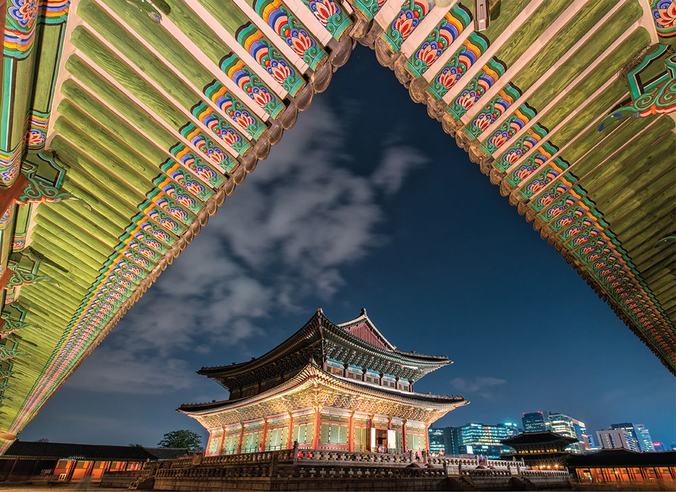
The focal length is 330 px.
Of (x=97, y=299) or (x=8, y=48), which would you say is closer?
(x=8, y=48)

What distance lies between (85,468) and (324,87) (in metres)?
48.2

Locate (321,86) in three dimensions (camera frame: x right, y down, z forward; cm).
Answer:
(-19, -185, 386)

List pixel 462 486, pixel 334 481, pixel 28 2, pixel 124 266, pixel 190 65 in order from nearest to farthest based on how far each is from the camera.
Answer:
pixel 28 2 → pixel 190 65 → pixel 124 266 → pixel 334 481 → pixel 462 486

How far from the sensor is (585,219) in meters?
5.09

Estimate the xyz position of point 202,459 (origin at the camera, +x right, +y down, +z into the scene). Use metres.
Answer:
(-8.45, 13.29, 20.67)

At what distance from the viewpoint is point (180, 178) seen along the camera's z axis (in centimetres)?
468

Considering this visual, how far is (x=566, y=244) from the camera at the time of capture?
553cm

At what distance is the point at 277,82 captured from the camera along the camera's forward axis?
3.84 meters

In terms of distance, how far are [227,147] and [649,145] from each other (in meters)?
5.37

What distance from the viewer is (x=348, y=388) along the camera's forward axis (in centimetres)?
2017

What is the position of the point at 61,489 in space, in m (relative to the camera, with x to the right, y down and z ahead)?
(-21.05, 18.58, 25.28)

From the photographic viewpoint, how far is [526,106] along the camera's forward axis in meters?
4.12

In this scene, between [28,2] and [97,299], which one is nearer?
[28,2]

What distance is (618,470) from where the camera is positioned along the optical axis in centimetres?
3253

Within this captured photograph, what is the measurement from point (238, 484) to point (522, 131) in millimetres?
17463

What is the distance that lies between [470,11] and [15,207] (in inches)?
250

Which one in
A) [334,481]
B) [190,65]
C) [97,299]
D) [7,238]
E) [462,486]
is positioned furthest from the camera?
[462,486]

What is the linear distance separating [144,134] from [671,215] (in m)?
7.30

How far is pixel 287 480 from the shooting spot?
1247 centimetres

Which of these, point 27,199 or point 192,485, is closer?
point 27,199

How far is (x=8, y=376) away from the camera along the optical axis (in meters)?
10.9

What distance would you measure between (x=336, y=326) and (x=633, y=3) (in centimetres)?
2281
